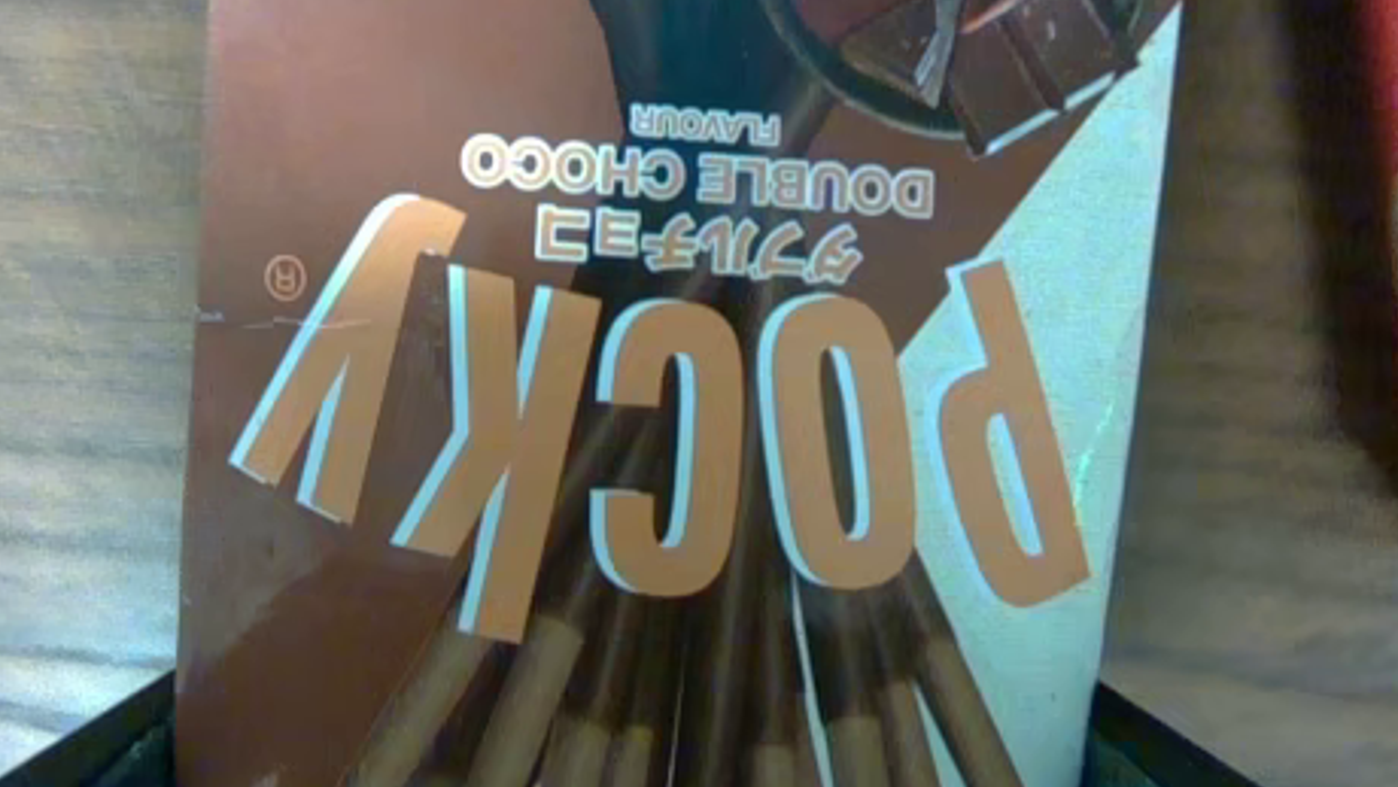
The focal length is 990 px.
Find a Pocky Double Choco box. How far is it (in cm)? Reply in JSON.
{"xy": [691, 89], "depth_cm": 7.2}
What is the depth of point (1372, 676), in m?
0.10
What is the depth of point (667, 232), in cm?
7.3
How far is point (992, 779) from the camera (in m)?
0.08
